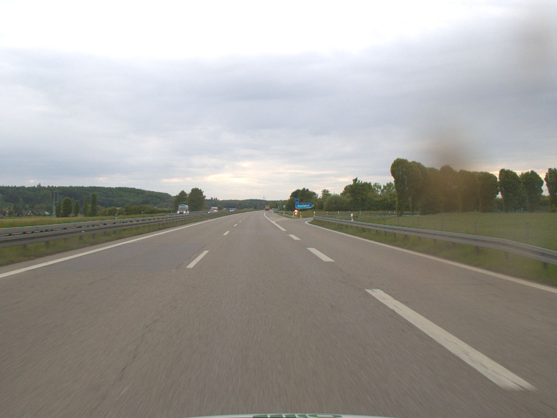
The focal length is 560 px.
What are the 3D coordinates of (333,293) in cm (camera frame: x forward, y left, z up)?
(1034, -100, -148)

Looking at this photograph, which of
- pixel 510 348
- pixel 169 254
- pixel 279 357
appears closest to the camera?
pixel 279 357

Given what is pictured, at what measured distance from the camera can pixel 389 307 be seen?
29.5 feet

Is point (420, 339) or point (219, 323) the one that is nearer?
point (420, 339)

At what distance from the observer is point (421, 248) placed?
21.4m

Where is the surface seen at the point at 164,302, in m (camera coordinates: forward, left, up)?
(9.14, 1.86, -1.45)

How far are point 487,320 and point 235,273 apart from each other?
6862 mm

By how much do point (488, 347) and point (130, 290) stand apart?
6.54 meters

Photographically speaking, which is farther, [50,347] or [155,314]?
[155,314]

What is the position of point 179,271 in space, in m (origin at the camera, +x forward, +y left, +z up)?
(13.63, 2.40, -1.45)

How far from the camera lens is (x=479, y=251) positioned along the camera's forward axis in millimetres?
17373

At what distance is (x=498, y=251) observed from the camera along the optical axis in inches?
668

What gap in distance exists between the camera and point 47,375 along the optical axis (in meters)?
5.15

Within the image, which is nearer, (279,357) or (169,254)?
(279,357)

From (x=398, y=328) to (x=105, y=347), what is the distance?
3706 millimetres

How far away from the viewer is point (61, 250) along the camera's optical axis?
19.7m

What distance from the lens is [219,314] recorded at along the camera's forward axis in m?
8.21

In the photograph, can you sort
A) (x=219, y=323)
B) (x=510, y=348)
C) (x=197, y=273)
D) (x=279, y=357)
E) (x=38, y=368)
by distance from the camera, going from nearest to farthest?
(x=38, y=368) < (x=279, y=357) < (x=510, y=348) < (x=219, y=323) < (x=197, y=273)

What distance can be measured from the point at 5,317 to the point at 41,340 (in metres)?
1.86

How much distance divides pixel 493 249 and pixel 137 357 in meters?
14.0

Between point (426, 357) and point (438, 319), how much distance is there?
216 centimetres

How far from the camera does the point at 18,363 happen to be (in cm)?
548

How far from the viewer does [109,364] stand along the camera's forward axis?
18.4ft
